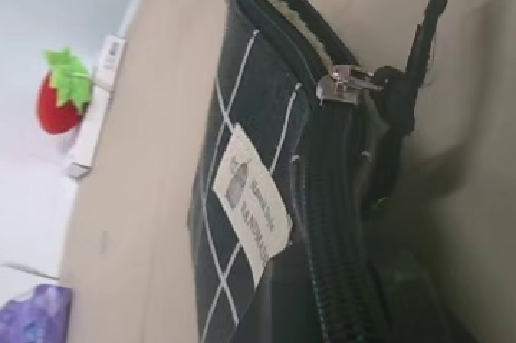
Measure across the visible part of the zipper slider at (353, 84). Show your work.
True size ≈ 1.3 cm
Opposite edges: (316, 84), (378, 84)
Size in pixels = 378 − 316 = 62 px
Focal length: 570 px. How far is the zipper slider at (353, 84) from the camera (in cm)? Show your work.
Distance from the camera = focal length × true size ÷ size in pixels = 570 × 1.3 ÷ 62 = 12.0 cm
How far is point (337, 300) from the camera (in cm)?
6.6
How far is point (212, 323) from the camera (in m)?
0.167
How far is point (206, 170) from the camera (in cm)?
18.4
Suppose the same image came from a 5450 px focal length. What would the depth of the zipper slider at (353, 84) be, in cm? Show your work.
Distance from the camera = focal length × true size ÷ size in pixels = 5450 × 1.3 ÷ 62 = 114.3 cm
